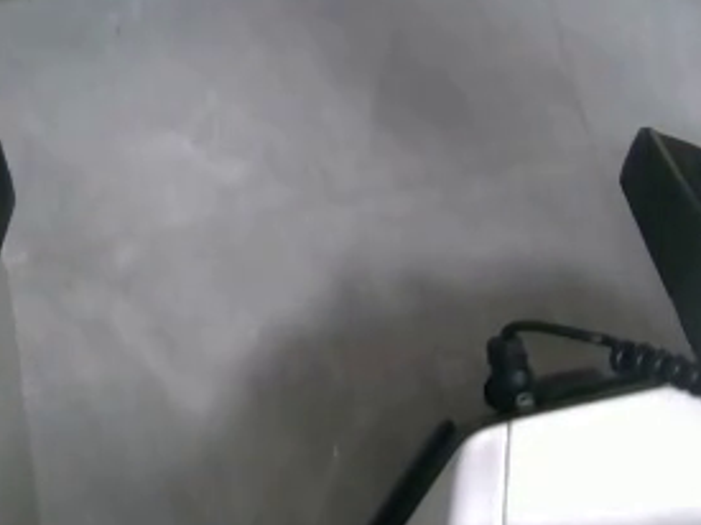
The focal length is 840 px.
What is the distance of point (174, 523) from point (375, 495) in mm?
173

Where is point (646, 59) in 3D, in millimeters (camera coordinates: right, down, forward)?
(269, -188, 785)

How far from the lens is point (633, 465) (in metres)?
0.488

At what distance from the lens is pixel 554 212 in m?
0.762

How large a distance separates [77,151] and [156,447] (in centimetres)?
27.7

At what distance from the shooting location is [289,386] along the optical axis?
28.79 inches

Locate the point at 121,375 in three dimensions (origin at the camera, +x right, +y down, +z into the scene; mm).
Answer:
(-205, 100, 725)

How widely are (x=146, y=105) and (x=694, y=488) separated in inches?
21.13

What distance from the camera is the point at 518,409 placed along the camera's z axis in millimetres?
506

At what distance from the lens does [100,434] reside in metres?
0.718

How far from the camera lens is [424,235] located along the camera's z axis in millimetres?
754

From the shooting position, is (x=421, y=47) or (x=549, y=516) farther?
(x=421, y=47)

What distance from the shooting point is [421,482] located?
49.7 centimetres

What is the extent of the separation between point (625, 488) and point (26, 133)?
576mm

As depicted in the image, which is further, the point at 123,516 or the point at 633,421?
the point at 123,516

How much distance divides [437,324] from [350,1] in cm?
31.3

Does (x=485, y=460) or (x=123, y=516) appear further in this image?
(x=123, y=516)

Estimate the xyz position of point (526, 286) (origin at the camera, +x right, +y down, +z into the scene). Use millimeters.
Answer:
(150, 20, 752)

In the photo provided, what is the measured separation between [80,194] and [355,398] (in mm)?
308

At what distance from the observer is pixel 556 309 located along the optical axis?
751 millimetres

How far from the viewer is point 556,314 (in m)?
0.751
